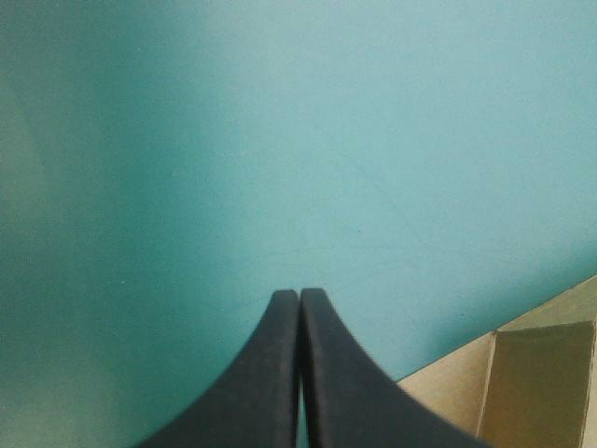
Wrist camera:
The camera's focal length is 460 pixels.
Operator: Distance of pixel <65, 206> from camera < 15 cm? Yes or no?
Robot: No.
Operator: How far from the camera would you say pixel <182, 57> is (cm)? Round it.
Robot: It's roughly 36 cm from the lens.
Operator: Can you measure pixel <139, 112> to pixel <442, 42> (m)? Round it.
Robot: About 0.25 m.
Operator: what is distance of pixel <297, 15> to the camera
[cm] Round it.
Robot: Around 38 cm.
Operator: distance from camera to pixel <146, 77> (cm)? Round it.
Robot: 35 cm or so.
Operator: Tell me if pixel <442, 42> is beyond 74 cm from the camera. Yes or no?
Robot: No.
